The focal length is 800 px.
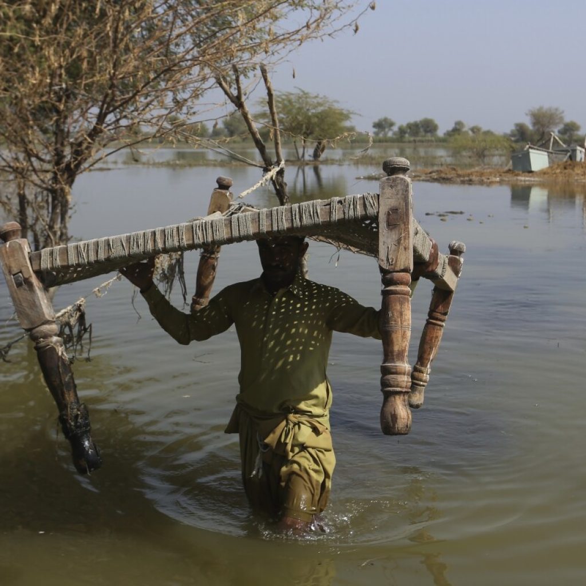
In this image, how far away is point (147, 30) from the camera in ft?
23.4

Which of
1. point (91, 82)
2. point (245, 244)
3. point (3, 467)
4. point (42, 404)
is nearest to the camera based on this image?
point (3, 467)

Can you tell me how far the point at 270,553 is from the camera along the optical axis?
3512mm

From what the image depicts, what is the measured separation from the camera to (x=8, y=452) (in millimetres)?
4816

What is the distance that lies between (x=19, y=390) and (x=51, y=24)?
2.89 m

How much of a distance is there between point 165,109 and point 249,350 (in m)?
3.74

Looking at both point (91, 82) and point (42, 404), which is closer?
point (42, 404)

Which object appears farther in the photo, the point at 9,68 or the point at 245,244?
the point at 245,244

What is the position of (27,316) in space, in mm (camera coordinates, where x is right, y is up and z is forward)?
(-1084, -97, 3281)

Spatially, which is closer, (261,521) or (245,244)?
(261,521)

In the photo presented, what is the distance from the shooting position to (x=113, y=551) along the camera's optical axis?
359 centimetres

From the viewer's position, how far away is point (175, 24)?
22.2 feet

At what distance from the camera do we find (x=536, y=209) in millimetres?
19625

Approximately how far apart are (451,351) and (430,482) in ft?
8.75

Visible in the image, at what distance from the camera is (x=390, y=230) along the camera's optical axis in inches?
111

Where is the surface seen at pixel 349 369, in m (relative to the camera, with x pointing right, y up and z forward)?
(0.47, -0.63, 6.57)

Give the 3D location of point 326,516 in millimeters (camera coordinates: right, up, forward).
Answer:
(163, -1085, 3898)

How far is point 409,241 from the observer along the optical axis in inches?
111

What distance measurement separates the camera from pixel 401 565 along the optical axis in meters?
3.49

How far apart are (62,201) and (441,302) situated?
4.07 metres

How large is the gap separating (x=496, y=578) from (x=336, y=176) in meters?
31.9

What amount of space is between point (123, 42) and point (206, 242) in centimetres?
361

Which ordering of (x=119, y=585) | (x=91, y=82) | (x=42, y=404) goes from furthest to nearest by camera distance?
1. (x=91, y=82)
2. (x=42, y=404)
3. (x=119, y=585)
